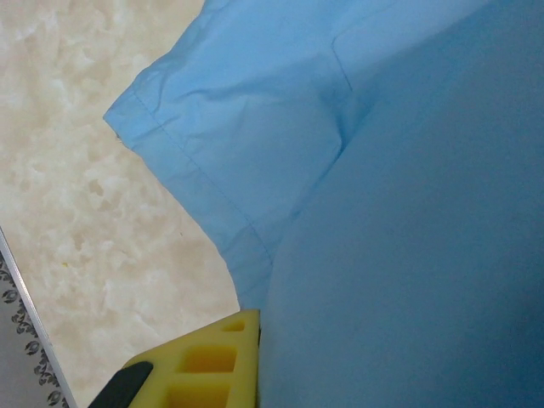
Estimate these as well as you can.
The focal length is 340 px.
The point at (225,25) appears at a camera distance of 19 cm.
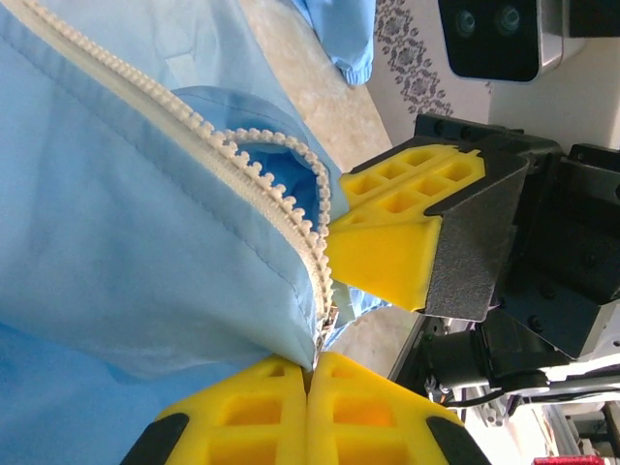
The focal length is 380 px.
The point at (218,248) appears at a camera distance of 9 cm.
